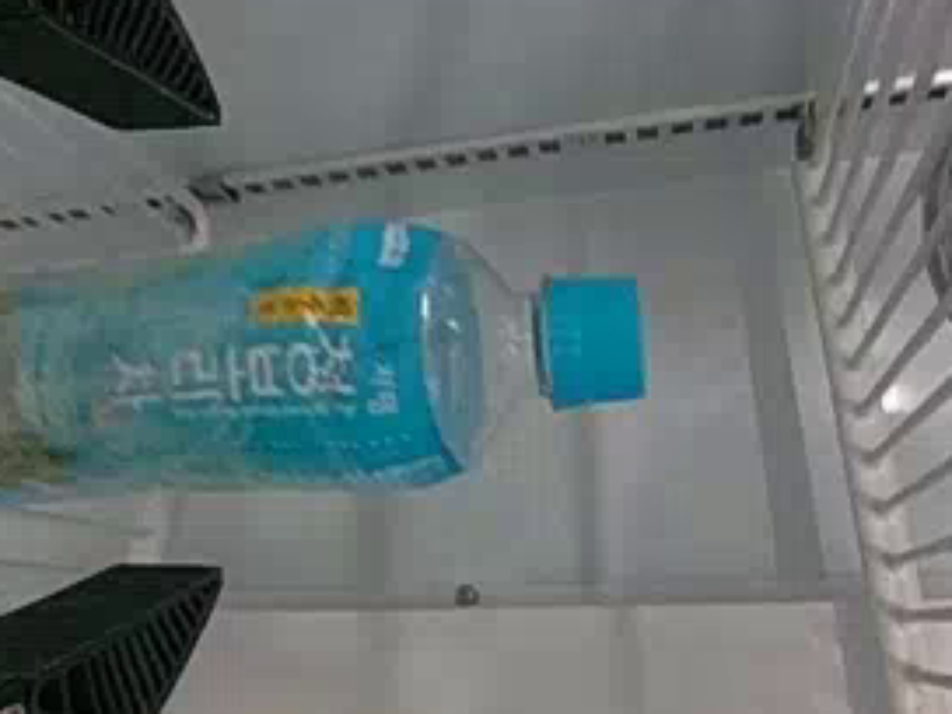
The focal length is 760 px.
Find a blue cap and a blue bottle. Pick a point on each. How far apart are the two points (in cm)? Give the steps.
Blue cap: at (593, 369), depth ≈ 16.8 cm
Blue bottle: at (320, 362), depth ≈ 16.2 cm
Gap in the image plane ≈ 5.9 cm
Depth gap = 16.8 - 16.2 = 0.6 cm
Straight-line distance = √(gap in the image plane² + depth gap²) = √(5.9² + 0.6²) = 5.9 cm
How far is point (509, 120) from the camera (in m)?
0.32
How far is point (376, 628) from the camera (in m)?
0.30
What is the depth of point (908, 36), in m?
0.20
